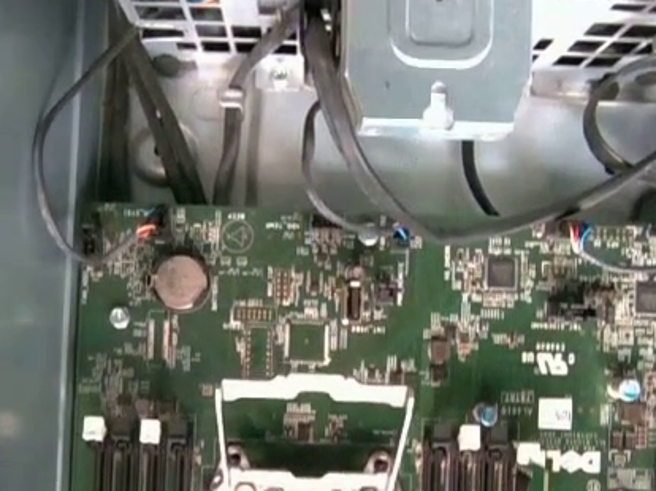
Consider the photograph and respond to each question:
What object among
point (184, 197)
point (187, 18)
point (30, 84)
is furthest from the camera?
point (184, 197)

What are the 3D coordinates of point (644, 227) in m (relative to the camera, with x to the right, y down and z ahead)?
(0.122, -0.007, 0.252)

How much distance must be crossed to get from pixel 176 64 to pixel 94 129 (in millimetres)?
44

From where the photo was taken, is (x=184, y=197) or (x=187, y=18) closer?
(x=187, y=18)

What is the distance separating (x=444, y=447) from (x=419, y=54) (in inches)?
5.30

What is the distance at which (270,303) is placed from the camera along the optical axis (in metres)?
0.240

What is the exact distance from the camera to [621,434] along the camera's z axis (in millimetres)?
241

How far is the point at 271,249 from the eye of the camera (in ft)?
0.796

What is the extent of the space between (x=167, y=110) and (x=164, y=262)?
0.209 feet

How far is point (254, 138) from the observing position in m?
0.262

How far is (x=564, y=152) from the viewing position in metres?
0.267

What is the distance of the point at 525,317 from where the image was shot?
0.804 ft

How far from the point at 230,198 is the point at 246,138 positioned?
0.084 feet

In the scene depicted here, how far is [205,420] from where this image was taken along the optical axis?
0.234 metres

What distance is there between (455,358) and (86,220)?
5.95 inches

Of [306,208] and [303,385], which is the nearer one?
[303,385]

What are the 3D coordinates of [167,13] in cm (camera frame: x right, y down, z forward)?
(-5.7, -8.1, 22.4)

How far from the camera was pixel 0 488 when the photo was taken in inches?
6.93

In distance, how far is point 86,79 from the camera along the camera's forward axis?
21.9 centimetres

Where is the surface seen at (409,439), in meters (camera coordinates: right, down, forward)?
(0.031, 0.074, 0.237)

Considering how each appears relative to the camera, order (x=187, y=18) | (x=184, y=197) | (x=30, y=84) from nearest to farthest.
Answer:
(x=30, y=84) < (x=187, y=18) < (x=184, y=197)

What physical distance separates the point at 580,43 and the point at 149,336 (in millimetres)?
194
